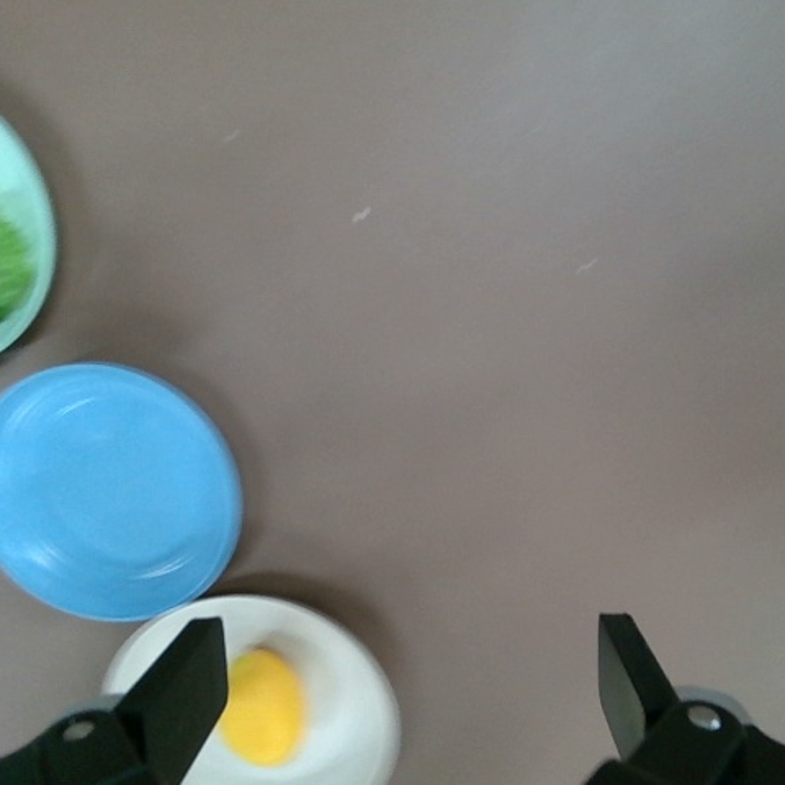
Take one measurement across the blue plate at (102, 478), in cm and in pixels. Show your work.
Physical size ≈ 19.1 cm
Opposite edges: (43, 372), (162, 610)
Apparent size = √((162 − 43)² + (610 − 372)²) = 266 px
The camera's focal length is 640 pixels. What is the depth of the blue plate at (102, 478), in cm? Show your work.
Distance from the camera = focal length × physical size ÷ apparent size = 640 × 19.1 ÷ 266 = 46.0 cm
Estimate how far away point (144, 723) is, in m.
0.11
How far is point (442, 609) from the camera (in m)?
0.50
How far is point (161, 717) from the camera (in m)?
0.12
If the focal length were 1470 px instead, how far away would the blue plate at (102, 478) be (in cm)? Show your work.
Distance from the camera = focal length × physical size ÷ apparent size = 1470 × 19.1 ÷ 266 = 105.6 cm
